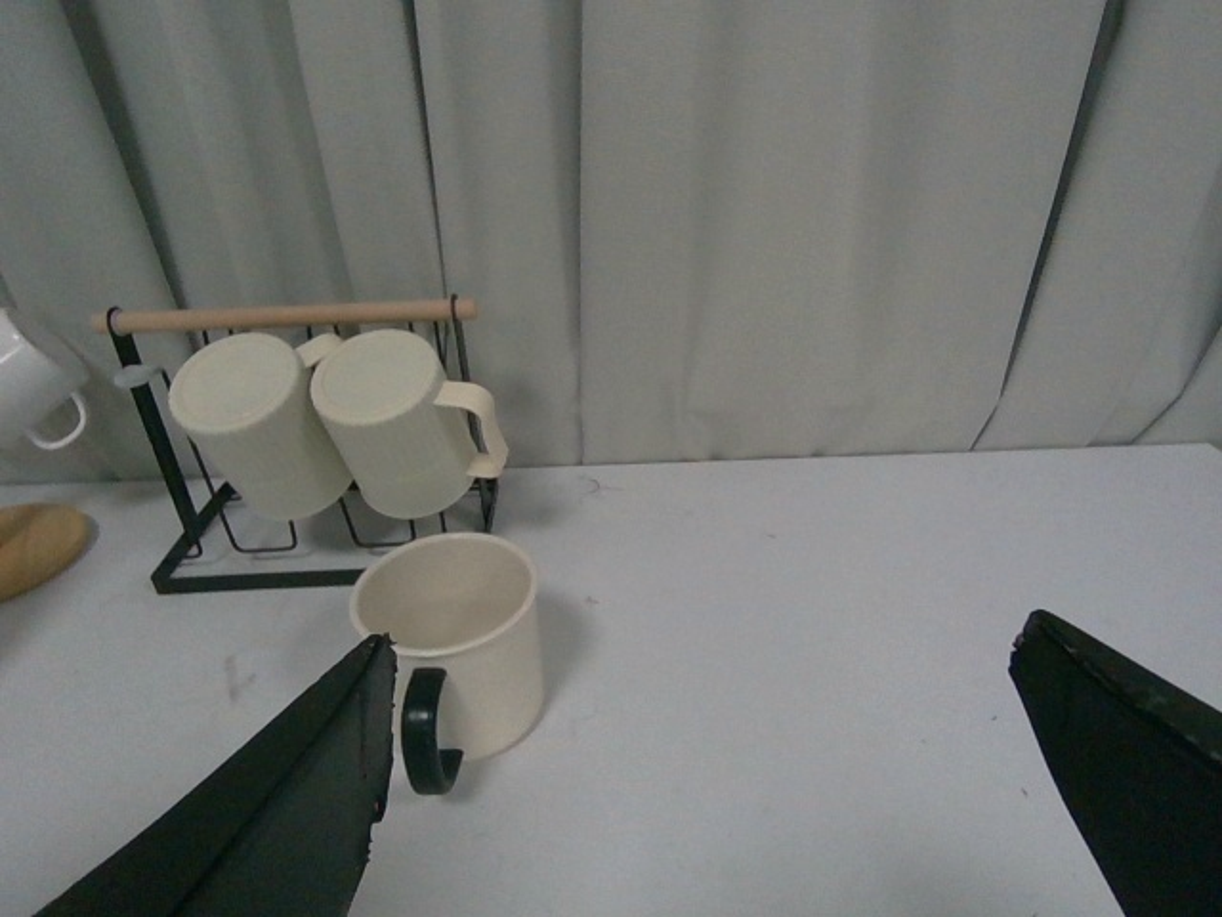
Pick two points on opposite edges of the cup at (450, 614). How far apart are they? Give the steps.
True span ≈ 12.0 cm
Edges: (424, 539), (499, 752)
Apparent span = √((499 − 424)² + (752 − 539)²) = 226 px
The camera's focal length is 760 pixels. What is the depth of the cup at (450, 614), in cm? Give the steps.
Distance from the camera = focal length × true span / apparent span = 760 × 12.0 / 226 = 40.4 cm
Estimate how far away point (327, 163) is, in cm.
48.6
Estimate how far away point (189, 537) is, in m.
0.542
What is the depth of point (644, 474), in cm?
63.6
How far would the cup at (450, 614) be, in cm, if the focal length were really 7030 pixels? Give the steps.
Distance from the camera = focal length × true span / apparent span = 7030 × 12.0 / 226 = 373.3 cm
